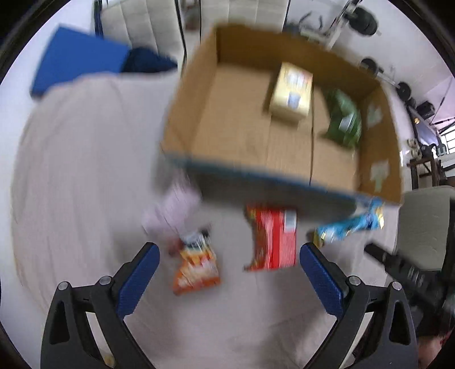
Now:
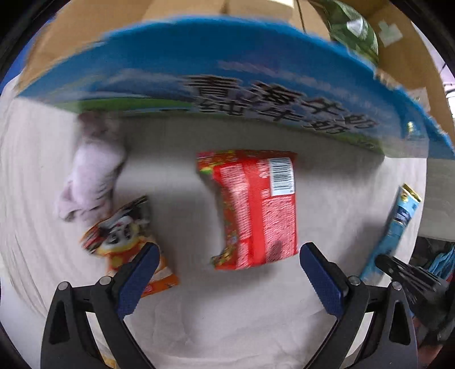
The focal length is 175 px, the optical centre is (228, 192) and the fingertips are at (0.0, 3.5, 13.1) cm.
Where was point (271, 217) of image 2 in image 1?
[283, 241]
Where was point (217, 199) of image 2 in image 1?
[253, 230]
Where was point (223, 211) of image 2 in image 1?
[256, 237]
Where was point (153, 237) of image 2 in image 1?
[213, 250]
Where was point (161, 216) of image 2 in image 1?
[218, 238]
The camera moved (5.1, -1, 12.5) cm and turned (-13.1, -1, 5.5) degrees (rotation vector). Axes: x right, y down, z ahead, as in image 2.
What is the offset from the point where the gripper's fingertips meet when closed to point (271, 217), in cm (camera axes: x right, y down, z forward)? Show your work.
In image 1: (283, 241)
Lens distortion: too large to triangulate
Depth by eye ≈ 12.7 cm
Right of the camera = (x - centre x) · depth / focal length = (271 - 228) · 12.7 / 175 = 3.1 cm
Down from the camera = (y - centre y) · depth / focal length = (217 - 192) · 12.7 / 175 = 1.8 cm
From the fingertips = (right, down, depth) - fingertips = (3.1, 1.8, 12.7) - (0.0, 3.5, 13.1) = (3.1, -1.7, -0.4) cm
Would the fingertips close on that exact spot? maybe
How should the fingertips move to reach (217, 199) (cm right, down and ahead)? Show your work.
In image 1: (253, 230)
Lens distortion: small
Without the rotation = (253, 230) rotated by (13.1, 1, -5.5) degrees = (257, 187)
Parallax in x = 257 - 217 = 40 px
Pixels from centre = 257 - 228 = 29 px
Depth = (focal length · move right - pixels from centre · move ahead) / parallax = (175 · 5.1 - 29 · 12.5) / 40 = (892.5 - 362.5) / 40 = 530 / 40 = 13.2 cm
Right of the camera = (x - centre x) · depth / focal length = (217 - 228) · 13.2 / 175 = -0.8 cm
Down from the camera = (y - centre y) · depth / focal length = (199 - 192) · 13.2 / 175 = 0.5 cm
From the fingertips = (right, down, depth) - fingertips = (-0.8, 0.5, 13.2) - (0.0, 3.5, 13.1) = (-0.8, -3.0, 0.1) cm
Would the fingertips close on that exact spot? no
